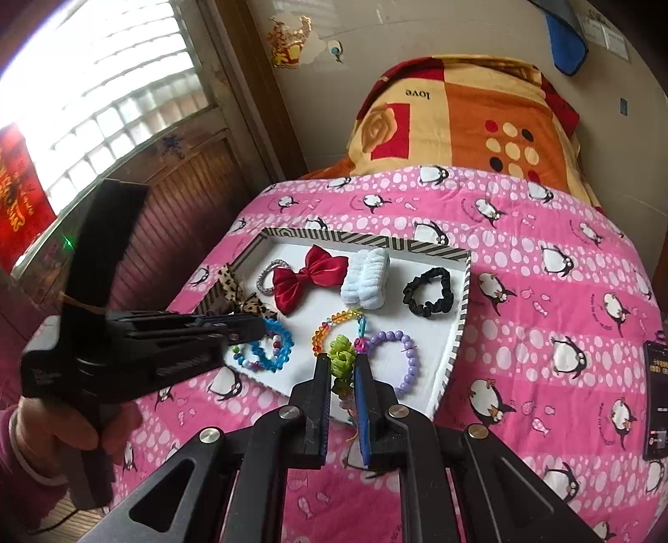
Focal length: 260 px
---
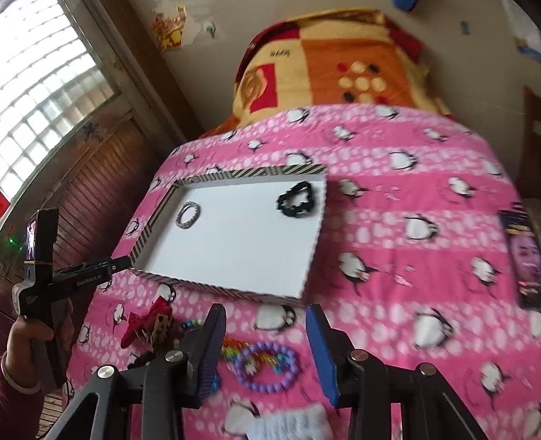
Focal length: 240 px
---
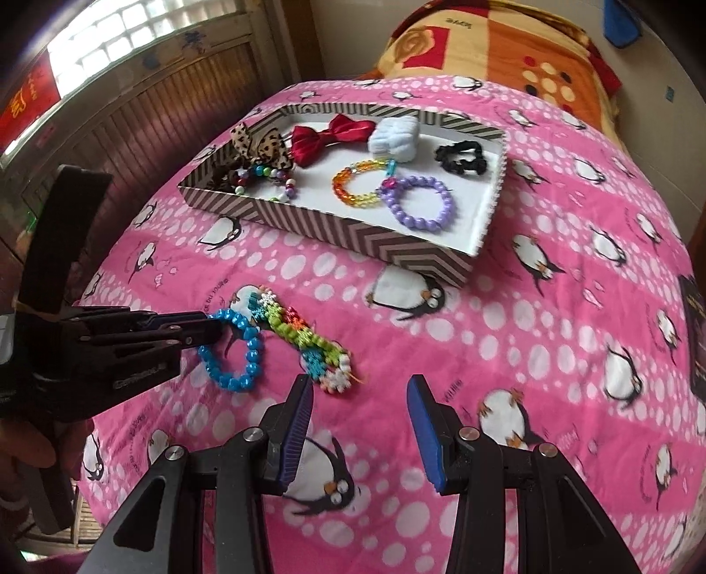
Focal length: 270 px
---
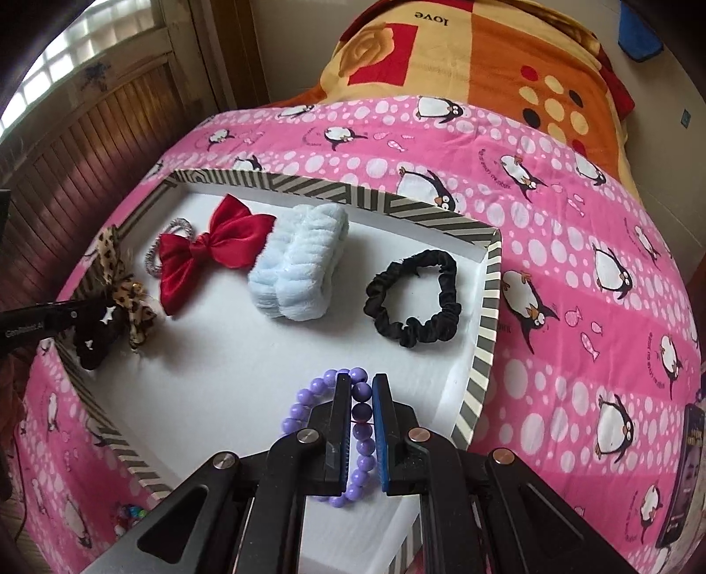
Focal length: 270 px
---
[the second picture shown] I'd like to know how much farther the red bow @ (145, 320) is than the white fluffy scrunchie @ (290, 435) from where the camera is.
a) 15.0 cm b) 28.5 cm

a

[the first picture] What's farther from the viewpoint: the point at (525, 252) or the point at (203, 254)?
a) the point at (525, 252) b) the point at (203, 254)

b

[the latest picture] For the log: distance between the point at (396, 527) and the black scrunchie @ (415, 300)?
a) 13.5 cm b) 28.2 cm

a

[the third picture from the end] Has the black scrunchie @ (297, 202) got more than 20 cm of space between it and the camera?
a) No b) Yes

b

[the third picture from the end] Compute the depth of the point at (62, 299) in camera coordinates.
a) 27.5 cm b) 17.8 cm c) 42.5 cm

b

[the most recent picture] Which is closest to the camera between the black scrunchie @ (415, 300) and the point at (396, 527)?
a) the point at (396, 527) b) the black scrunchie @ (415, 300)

a

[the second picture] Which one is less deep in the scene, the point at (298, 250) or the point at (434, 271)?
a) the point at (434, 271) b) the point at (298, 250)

a

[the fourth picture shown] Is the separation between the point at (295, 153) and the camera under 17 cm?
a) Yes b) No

b

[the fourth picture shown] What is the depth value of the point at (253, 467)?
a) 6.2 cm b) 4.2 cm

a

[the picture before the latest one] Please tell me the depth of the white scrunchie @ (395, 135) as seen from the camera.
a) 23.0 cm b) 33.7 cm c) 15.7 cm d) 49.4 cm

a

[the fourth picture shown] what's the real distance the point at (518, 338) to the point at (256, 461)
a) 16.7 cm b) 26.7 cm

a

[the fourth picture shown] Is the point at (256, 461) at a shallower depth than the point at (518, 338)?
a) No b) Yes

b

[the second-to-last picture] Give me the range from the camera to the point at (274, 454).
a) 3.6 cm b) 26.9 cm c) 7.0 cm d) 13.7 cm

c

